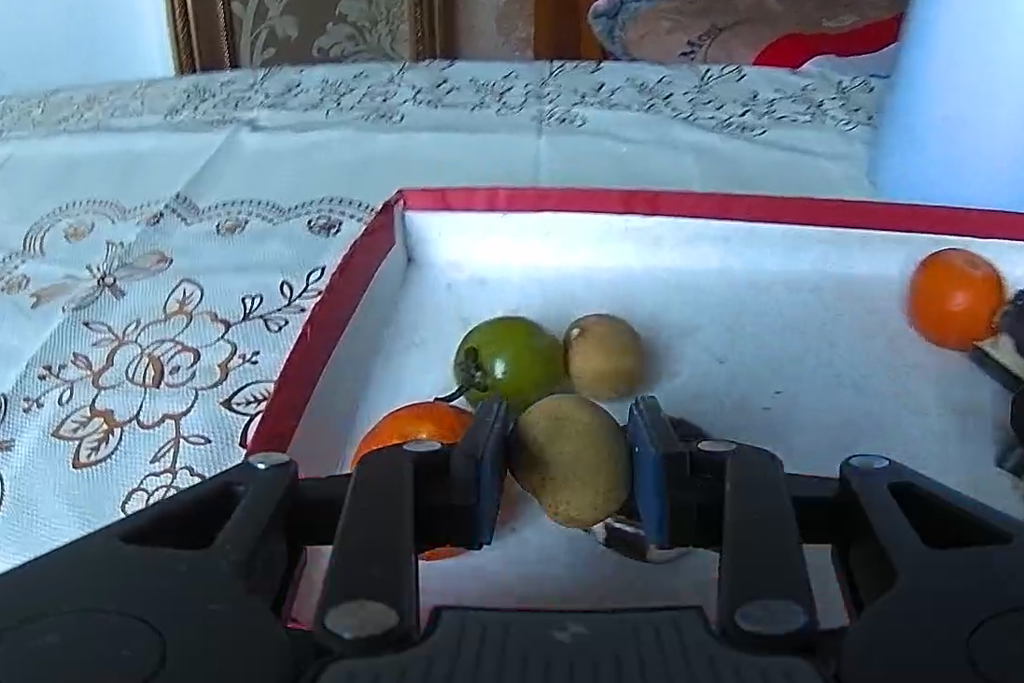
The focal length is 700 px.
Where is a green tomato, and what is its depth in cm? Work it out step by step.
Pixel: (509, 362)
Edge pixels: (455, 378), (565, 353)
Size in pixels = sqrt((565 - 455)^2 + (378 - 353)^2) = 113 px
Physical size ≈ 3.6 cm
Distance = focal length * physical size / size in pixels = 700 * 3.6 / 113 = 22.3 cm
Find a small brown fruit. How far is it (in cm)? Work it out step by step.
Pixel: (603, 356)
Edge pixels: (600, 313), (612, 401)
Size in pixels = sqrt((612 - 600)^2 + (401 - 313)^2) = 89 px
Physical size ≈ 2.9 cm
Distance = focal length * physical size / size in pixels = 700 * 2.9 / 89 = 22.8 cm
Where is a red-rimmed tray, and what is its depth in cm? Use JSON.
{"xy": [696, 205], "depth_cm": 29.5}
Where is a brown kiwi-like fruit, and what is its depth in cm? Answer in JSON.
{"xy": [570, 455], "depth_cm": 13.5}
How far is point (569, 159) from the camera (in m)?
0.406
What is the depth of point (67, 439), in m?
0.197
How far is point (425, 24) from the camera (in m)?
1.023
